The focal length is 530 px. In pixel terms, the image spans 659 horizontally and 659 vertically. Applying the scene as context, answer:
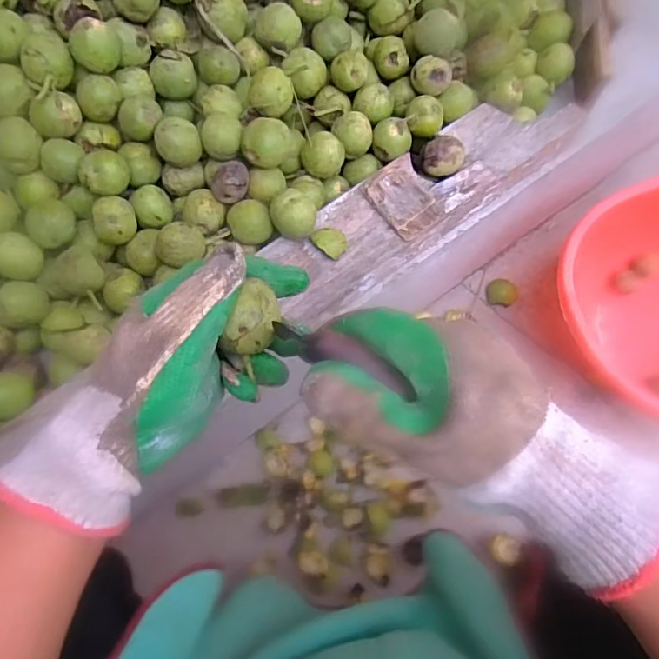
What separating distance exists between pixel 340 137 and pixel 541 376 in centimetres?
42.8

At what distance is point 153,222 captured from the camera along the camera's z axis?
0.540 metres

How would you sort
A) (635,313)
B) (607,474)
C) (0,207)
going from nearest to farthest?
(607,474) → (0,207) → (635,313)

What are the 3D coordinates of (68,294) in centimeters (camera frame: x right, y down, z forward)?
(-25.7, -3.5, 52.5)

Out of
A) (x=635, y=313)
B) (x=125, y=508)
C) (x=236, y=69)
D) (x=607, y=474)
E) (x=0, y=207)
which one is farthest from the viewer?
(x=635, y=313)

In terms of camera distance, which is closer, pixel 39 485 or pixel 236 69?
pixel 39 485

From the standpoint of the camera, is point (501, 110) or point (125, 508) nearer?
point (125, 508)

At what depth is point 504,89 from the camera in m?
0.600

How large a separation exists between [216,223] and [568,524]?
0.427 metres

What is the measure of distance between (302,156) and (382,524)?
17.88 inches

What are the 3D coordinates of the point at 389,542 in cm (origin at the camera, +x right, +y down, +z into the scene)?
(7.6, 26.7, 67.0)

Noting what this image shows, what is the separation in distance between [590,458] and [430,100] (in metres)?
0.454

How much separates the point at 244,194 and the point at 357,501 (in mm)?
404

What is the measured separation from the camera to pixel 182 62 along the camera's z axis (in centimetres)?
55.4

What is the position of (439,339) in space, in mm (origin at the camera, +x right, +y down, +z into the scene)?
(51, 5, 248)

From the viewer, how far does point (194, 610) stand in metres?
0.371

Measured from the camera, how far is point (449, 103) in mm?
601

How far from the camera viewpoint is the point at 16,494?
243mm

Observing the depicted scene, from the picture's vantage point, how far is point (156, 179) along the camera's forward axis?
56.1 centimetres

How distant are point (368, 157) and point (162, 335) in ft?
1.327

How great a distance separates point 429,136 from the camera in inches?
23.11

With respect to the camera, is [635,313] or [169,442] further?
[635,313]

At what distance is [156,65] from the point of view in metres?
0.547
